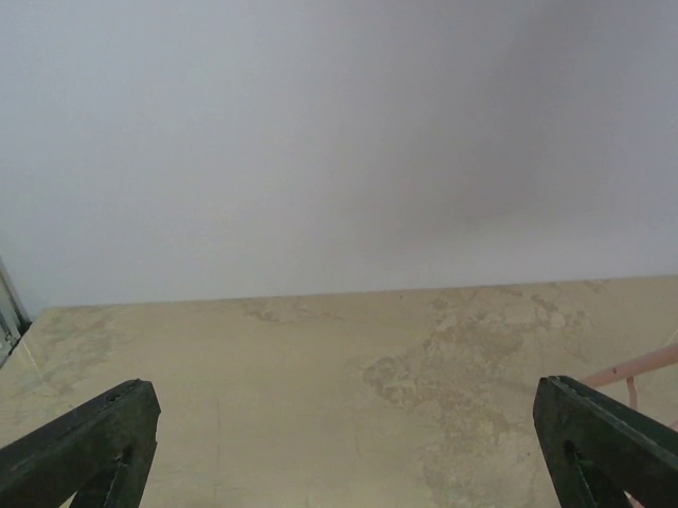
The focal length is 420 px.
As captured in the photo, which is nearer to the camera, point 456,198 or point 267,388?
point 267,388

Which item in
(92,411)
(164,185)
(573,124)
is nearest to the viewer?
(92,411)

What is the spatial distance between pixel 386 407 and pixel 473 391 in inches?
4.53

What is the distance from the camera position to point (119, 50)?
17.45 inches

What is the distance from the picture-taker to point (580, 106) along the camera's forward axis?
0.562m

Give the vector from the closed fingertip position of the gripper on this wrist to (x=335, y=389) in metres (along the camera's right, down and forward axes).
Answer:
(-0.008, 0.131, 0.411)

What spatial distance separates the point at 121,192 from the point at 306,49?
0.961 ft

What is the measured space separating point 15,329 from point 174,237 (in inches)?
10.40

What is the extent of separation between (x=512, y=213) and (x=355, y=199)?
25.1 centimetres

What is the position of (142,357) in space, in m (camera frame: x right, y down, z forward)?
(-0.256, 0.132, 0.533)

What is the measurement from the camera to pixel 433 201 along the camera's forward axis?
0.607m

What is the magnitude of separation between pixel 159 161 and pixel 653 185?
738 mm

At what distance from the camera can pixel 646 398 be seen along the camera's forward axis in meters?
0.517

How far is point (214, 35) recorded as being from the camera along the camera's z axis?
0.450m

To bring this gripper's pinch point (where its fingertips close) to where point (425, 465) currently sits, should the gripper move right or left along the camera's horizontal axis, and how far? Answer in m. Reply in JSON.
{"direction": "right", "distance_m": 0.087}

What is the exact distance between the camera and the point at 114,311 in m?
0.602

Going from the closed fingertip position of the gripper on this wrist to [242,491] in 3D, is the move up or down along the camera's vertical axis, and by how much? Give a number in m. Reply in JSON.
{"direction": "down", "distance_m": 0.195}

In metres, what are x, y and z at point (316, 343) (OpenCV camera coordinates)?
(-0.033, 0.122, 0.572)

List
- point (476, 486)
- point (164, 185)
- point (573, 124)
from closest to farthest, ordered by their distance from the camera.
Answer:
point (476, 486) → point (164, 185) → point (573, 124)

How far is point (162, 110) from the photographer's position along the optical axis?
1.584ft

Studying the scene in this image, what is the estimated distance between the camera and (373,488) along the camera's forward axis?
406mm

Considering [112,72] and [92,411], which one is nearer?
[92,411]

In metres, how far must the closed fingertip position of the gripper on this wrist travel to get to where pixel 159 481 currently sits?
0.401

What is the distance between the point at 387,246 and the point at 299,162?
0.621 ft

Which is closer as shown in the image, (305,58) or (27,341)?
(305,58)

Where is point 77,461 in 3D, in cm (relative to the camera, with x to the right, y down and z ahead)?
(-4.4, 3.5, 6.8)

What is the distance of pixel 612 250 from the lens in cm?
71.4
